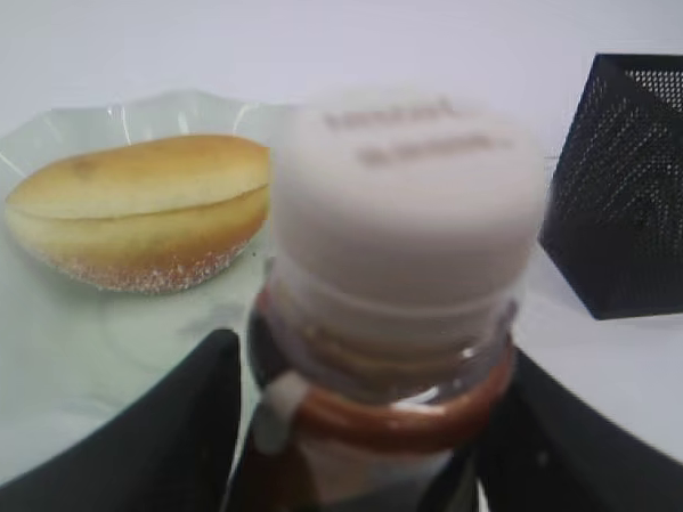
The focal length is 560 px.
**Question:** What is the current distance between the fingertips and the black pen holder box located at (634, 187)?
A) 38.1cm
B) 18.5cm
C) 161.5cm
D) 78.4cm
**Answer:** B) 18.5cm

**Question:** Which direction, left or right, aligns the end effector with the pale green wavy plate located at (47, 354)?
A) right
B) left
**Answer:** B) left

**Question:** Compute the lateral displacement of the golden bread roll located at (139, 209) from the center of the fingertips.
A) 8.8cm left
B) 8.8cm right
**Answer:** A) 8.8cm left

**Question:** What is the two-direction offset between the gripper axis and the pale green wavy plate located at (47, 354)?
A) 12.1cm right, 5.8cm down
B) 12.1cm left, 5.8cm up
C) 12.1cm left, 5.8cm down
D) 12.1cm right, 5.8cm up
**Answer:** C) 12.1cm left, 5.8cm down

